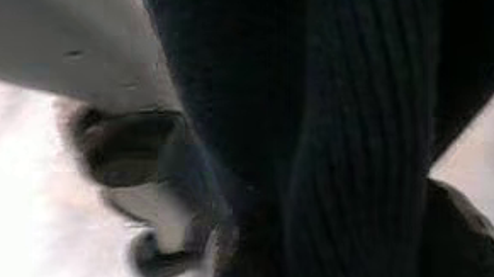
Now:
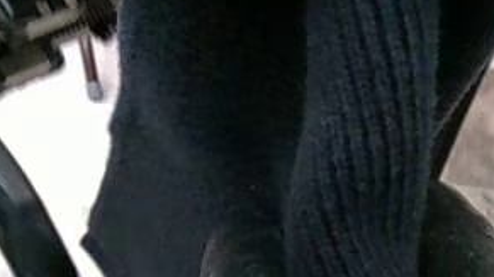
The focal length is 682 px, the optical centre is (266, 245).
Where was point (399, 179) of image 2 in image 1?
on the gripper
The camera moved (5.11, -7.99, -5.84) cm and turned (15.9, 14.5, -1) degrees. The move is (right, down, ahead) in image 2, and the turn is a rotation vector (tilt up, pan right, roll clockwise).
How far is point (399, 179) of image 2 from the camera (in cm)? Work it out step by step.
In image 1: it moves with the camera, so can't triangulate
Depth by eye ~ 6.1 cm
